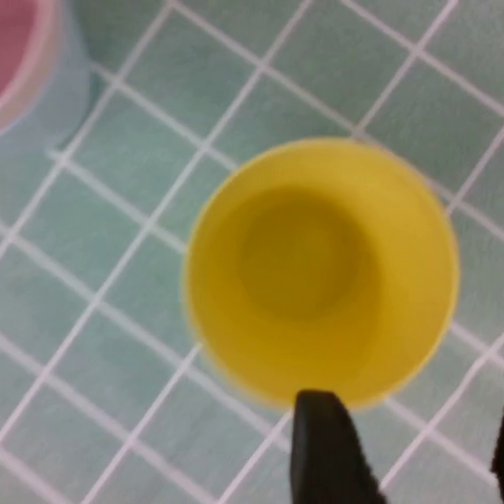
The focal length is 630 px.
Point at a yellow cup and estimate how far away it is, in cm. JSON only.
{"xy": [320, 268], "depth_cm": 27.6}
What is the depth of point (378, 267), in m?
0.244
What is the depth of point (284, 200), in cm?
26.9
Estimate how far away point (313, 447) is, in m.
0.088
